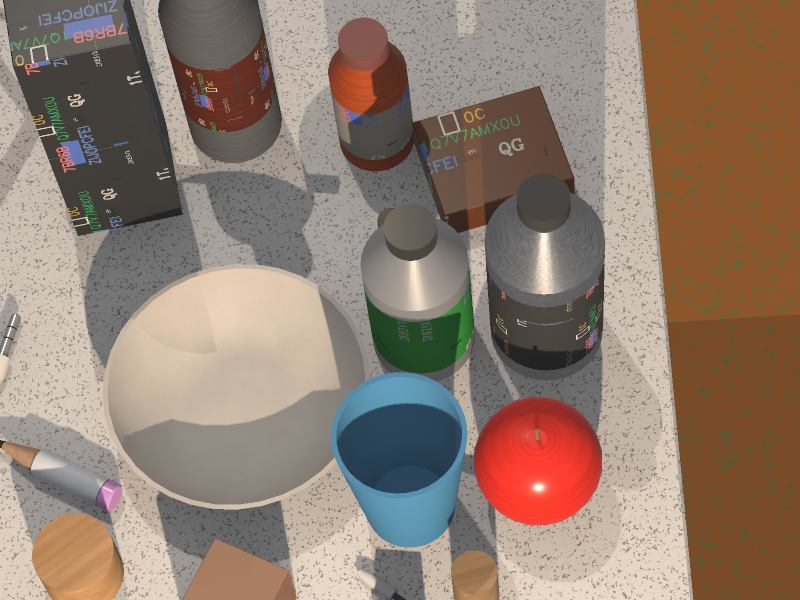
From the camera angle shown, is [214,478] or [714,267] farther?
[714,267]

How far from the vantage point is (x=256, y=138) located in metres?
1.594

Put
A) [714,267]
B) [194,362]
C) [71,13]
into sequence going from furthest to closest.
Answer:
[714,267]
[194,362]
[71,13]

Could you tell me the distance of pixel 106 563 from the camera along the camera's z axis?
4.785 feet

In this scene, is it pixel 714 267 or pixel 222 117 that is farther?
pixel 714 267

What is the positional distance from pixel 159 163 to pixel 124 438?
17.1 centimetres

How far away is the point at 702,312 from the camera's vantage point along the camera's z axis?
2583mm

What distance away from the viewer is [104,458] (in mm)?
1528

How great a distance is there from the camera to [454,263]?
144.5cm

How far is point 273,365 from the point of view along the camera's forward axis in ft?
5.066

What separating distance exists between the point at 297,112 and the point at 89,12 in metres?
0.235

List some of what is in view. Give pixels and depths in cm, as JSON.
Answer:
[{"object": "bottle", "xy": [418, 294], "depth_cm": 144.0}, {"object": "cylinder", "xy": [77, 559], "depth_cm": 146.1}]

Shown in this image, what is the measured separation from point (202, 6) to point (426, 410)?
0.270 metres

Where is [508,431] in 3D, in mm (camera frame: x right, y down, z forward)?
(62, 76, 1447)

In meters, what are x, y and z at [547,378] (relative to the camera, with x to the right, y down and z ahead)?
(0.090, 0.048, 1.530)

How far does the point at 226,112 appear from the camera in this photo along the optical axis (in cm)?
155.5

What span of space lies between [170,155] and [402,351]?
8.48 inches

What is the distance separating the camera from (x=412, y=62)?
163.8 centimetres
